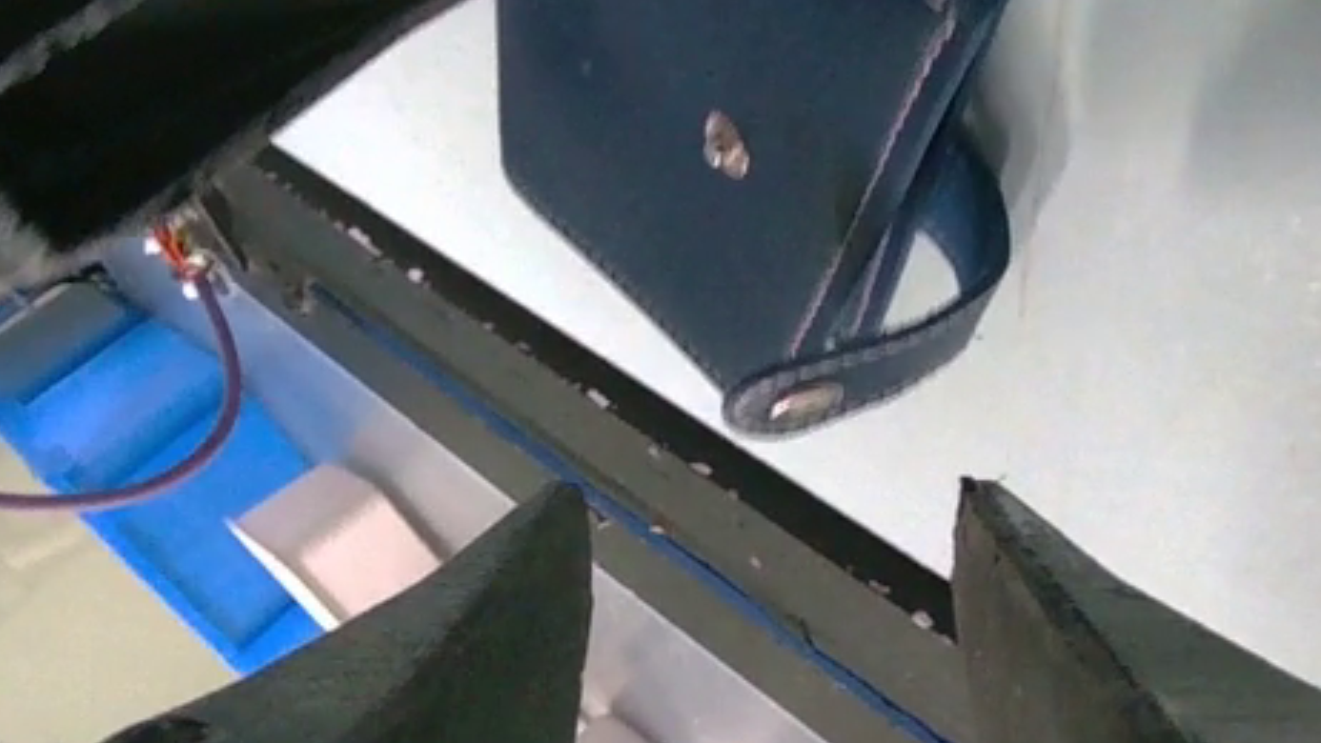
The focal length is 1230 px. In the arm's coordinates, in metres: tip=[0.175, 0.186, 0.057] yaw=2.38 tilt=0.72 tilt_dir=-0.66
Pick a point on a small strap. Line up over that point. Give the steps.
Small strap: pixel (822, 387)
Where the gripper would land: (882, 387)
Gap right in the picture: about -0.006 m
Gap up in the picture: about 0.002 m
Picture right, in the arm's axes = (cos(yaw), sin(yaw)) = (cos(2.38), sin(2.38)) = (-0.724, 0.690)
Picture up, in the arm's axes = (-sin(yaw), cos(yaw)) = (-0.690, -0.724)
Move = gap right * picture right + gap up * picture up = -0.006 * (-0.724, 0.690) + 0.002 * (-0.690, -0.724) = (0.003, -0.006) m
Target = tip + move = (0.175, 0.186) + (0.003, -0.006) = (0.178, 0.180) m
Distance to move = sqrt(0.003^2 + (-0.006)^2) = 0.007 m
Lined up before moving (within 0.02 m)? 0.007 < 0.02, so yes
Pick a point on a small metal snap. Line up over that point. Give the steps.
Small metal snap: pixel (727, 152)
Where the gripper would land: (882, 387)
Gap right in the picture: about -0.034 m
Gap up in the picture: about 0.014 m
Picture right, in the arm's axes = (cos(yaw), sin(yaw)) = (cos(2.38), sin(2.38)) = (-0.724, 0.690)
Picture up, in the arm's axes = (-sin(yaw), cos(yaw)) = (-0.690, -0.724)
Move = gap right * picture right + gap up * picture up = -0.034 * (-0.724, 0.690) + 0.014 * (-0.690, -0.724) = (0.015, -0.034) m
Target = tip + move = (0.175, 0.186) + (0.015, -0.034) = (0.190, 0.152) m
Distance to move = sqrt(0.015^2 + (-0.034)^2) = 0.037 m
Lined up before moving (within 0.02 m)? 0.037 >= 0.02, so no
